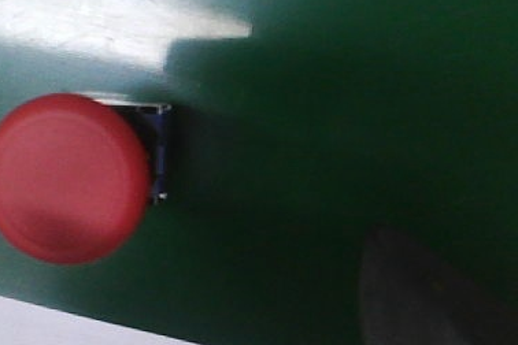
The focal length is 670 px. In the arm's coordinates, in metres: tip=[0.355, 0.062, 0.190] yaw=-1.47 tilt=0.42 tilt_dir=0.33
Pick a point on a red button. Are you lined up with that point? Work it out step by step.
Red button: at (65, 169)
Where the gripper would land: (204, 211)
Gap right in the picture ≈ -0.025 m
Gap up in the picture ≈ 0.019 m
Picture right, in the arm's axes = (cos(yaw), sin(yaw)) = (cos(-1.47), sin(-1.47)) = (0.101, -0.995)
Picture up, in the arm's axes = (-sin(yaw), cos(yaw)) = (0.995, 0.101)
Move = gap right · picture right + gap up · picture up = -0.025 · (0.101, -0.995) + 0.019 · (0.995, 0.101) = (0.016, 0.027) m
New position = tip + move = (0.355, 0.062) + (0.016, 0.027) = (0.371, 0.089) m
Distance to move = √(0.016² + 0.027²) = 0.031 m
Lined up (within 0.02 m)? 0.031 ≥ 0.02, so no
